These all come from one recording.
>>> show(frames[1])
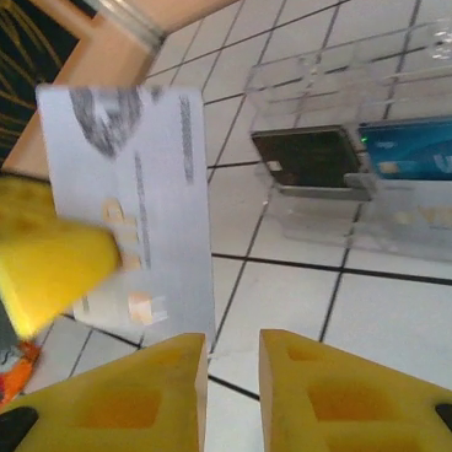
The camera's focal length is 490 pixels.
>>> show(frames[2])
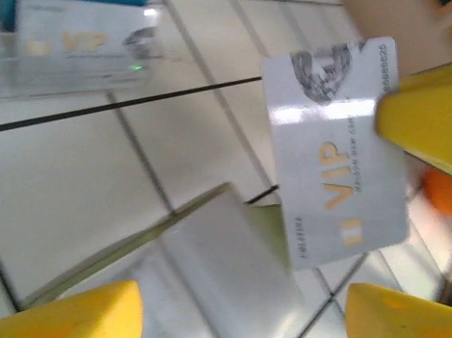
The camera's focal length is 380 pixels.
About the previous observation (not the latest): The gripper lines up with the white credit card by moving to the left.
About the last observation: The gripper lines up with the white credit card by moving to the right.
